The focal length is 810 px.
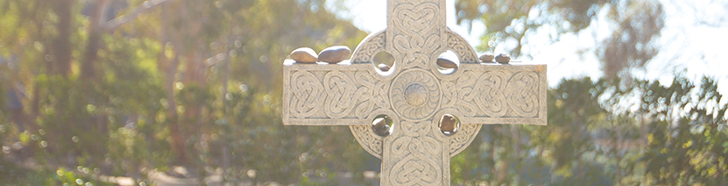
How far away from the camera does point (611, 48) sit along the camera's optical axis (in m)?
19.8

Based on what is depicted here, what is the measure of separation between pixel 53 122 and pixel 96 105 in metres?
0.44

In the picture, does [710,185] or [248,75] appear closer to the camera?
[710,185]

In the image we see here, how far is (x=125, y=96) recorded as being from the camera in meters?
8.63

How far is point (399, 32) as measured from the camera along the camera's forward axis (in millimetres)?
3291

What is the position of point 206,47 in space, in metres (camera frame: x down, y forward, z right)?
(-0.93, 17.17, -3.27)

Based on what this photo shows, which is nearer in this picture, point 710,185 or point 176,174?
point 710,185

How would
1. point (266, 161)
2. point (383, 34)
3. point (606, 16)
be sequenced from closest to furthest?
point (383, 34) < point (266, 161) < point (606, 16)

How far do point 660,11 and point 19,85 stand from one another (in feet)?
54.4

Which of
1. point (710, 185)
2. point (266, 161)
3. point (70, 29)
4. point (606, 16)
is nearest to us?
point (710, 185)

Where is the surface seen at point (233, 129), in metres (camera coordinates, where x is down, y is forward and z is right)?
(0.37, 8.17, -1.29)

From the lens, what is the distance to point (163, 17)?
1879 centimetres

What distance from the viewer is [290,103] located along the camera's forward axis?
10.8 ft

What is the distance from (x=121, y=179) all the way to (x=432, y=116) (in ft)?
31.4

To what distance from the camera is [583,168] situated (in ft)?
25.1

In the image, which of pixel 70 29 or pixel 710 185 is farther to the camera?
pixel 70 29

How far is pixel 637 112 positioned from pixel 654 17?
13831mm

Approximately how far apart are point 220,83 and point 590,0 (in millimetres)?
9338

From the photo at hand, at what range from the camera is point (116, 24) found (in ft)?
55.4

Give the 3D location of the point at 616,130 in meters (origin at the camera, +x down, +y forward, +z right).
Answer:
(0.35, 7.37, 2.35)

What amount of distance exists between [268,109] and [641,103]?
21.1 feet

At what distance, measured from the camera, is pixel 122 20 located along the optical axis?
1710cm

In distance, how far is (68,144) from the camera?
840cm
